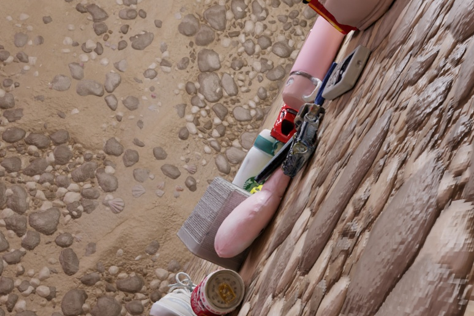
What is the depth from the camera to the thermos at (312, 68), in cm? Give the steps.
Edges: (331, 25), (290, 107)
True span across the view ~ 17.7 cm
Span in pixels = sqrt((331 - 290)**2 + (107 - 25)**2) = 92 px
Focal length ~ 560 px
Depth = focal length * true span / span in pixels = 560 * 17.7 / 92 = 107.7 cm
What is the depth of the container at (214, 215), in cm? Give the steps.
Edges: (241, 188), (202, 259)
True span across the view ~ 12.8 cm
Span in pixels = sqrt((241 - 202)**2 + (259 - 188)**2) = 81 px
Depth = focal length * true span / span in pixels = 560 * 12.8 / 81 = 88.5 cm
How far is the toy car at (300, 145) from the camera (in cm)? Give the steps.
Edges: (319, 106), (290, 177)
True span across the view ~ 10.4 cm
Span in pixels = sqrt((319 - 290)**2 + (177 - 106)**2) = 77 px
Depth = focal length * true span / span in pixels = 560 * 10.4 / 77 = 75.6 cm
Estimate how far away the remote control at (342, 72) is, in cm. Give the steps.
Edges: (362, 45), (329, 100)
True span across the view ~ 8.8 cm
Span in pixels = sqrt((362 - 329)**2 + (100 - 45)**2) = 64 px
Depth = focal length * true span / span in pixels = 560 * 8.8 / 64 = 77.0 cm
